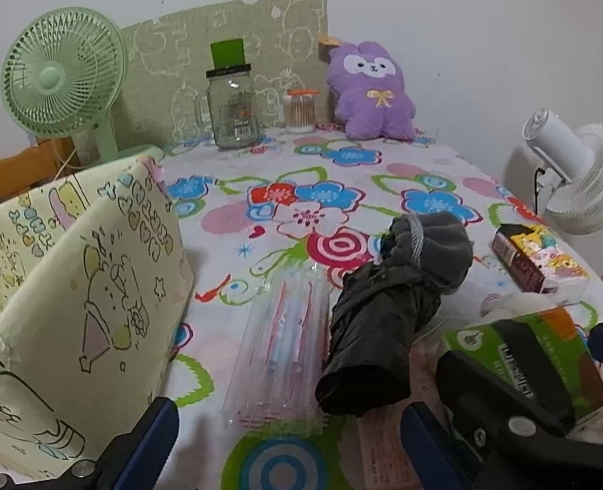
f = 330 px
the surface at x=38, y=312 depth estimate = 71 millimeters
the surface at x=94, y=280 depth estimate = 103 millimeters
the surface at x=278, y=360 depth estimate = 146 millimeters
